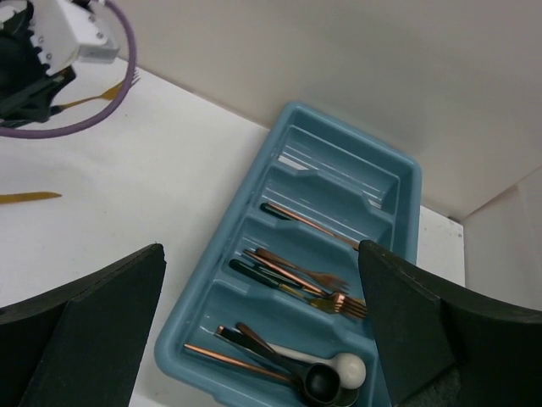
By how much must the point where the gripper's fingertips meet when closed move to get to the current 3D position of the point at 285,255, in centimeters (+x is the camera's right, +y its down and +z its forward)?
(2.6, 6.0, 38.1)

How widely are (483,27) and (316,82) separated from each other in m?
0.264

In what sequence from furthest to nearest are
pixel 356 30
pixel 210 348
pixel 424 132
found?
pixel 424 132 → pixel 356 30 → pixel 210 348

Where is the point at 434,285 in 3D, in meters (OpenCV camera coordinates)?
(0.044, 0.022, 0.091)

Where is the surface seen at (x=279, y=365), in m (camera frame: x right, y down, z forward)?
(0.008, 0.214, 0.445)

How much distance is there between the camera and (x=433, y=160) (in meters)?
0.663

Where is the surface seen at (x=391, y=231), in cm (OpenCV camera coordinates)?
(21.2, 4.7, 59.5)

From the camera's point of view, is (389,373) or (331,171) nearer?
(389,373)

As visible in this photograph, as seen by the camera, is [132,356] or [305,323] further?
[305,323]

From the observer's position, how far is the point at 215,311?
467 mm

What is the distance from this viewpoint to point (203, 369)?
0.361 meters

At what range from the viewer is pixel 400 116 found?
613 mm

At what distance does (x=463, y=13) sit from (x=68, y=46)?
1.635ft

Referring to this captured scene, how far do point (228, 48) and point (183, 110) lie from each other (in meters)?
0.151

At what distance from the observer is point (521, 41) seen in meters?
0.464

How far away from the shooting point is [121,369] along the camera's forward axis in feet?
0.346

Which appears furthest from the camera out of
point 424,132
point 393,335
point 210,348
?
point 424,132

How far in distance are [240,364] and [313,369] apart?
0.096m

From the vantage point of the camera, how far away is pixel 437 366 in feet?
0.253

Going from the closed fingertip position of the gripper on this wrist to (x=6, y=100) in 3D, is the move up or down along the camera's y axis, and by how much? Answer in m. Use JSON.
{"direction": "up", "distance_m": 0.127}

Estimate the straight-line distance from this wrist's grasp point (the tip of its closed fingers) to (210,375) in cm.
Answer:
27.1

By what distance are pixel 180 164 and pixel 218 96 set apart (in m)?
0.196

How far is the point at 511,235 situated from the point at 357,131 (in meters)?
0.335

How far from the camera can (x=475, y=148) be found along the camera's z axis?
610mm

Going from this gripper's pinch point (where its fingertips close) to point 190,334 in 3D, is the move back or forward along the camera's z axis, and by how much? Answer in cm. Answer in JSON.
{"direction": "forward", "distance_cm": 27.2}

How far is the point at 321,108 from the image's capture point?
0.654 meters
